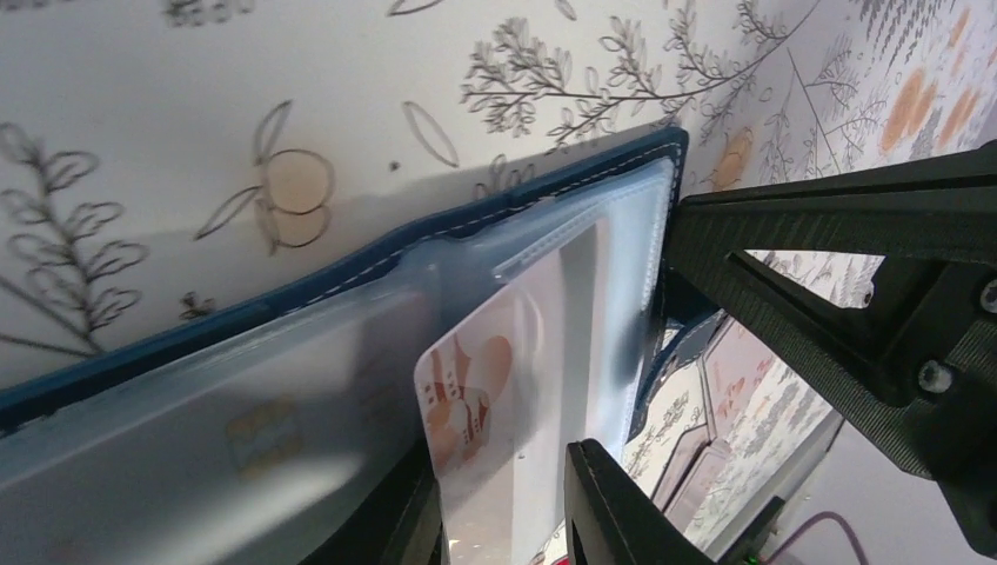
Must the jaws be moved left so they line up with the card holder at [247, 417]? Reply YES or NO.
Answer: YES
